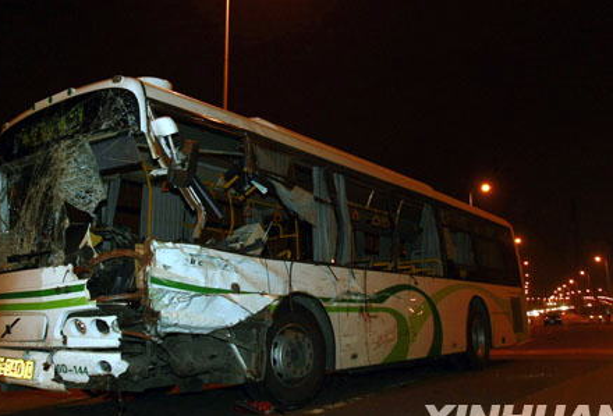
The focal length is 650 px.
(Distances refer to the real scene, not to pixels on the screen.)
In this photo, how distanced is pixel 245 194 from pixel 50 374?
2.77 meters

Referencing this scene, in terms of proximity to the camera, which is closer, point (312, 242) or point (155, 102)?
point (155, 102)

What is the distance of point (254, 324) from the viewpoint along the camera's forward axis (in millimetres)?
6471

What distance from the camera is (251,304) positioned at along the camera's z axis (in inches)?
255

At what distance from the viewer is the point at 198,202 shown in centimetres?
604

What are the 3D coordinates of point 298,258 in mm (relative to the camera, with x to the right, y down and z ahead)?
(-89, 585, 7679)

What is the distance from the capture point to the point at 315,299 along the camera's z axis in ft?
24.8

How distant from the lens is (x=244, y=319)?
635 cm

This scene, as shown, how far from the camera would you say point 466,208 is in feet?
42.1

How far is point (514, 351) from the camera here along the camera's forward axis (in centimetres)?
1884

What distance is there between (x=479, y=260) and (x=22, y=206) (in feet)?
29.2

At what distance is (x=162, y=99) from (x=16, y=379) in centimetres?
292

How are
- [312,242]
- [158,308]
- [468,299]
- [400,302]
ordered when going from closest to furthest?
[158,308], [312,242], [400,302], [468,299]

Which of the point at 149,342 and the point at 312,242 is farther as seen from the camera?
the point at 312,242

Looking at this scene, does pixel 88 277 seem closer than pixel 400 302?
Yes

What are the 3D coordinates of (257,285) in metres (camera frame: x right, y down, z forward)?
(-0.50, 0.78, 6.62)

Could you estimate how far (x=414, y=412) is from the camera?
6.97 m

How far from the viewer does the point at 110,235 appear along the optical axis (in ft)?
19.8

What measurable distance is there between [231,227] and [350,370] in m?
2.52

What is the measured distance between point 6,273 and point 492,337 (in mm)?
9313

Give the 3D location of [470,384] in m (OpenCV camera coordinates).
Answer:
(2.37, 2.56, 9.59)

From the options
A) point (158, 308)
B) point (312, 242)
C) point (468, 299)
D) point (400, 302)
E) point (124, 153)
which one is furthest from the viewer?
point (468, 299)

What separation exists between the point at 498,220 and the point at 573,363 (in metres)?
3.51
